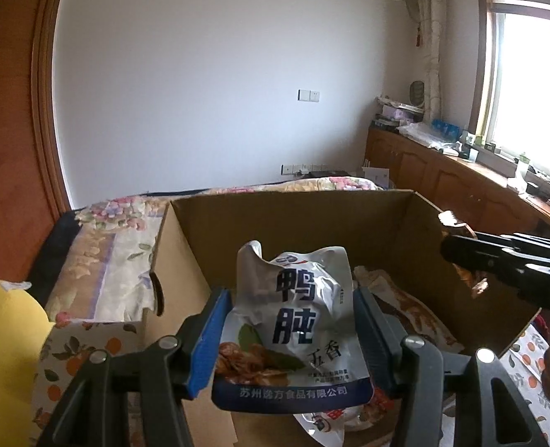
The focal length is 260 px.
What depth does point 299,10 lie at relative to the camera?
1.358 metres

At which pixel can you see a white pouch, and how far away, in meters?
(295, 325), 0.099 meters

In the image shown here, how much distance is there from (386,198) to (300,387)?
0.881 ft

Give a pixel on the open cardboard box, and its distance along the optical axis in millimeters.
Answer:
(295, 217), 282 millimeters

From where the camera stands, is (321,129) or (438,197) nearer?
(438,197)

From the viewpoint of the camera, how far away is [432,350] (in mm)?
63

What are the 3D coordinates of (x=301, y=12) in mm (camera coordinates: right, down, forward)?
(161, -1534, 1370)

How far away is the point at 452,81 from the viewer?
137.3 cm

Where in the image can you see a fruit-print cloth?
(75, 350)

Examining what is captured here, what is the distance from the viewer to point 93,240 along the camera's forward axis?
0.709 m

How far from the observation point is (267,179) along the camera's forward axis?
202.6cm

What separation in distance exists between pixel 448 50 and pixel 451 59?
0.292 feet

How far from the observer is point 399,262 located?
33.4 cm

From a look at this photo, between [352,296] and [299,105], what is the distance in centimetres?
190.4

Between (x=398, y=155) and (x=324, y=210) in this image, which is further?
(x=398, y=155)

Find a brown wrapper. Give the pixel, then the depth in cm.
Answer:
(477, 284), 13.0 cm

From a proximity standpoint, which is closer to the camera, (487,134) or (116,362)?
(116,362)

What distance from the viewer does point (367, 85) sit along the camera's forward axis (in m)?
1.785

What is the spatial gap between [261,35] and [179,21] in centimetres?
59.1

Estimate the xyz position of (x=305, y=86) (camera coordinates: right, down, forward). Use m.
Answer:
(0.215, -1.024, 1.702)

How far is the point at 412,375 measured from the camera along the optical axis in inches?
2.26
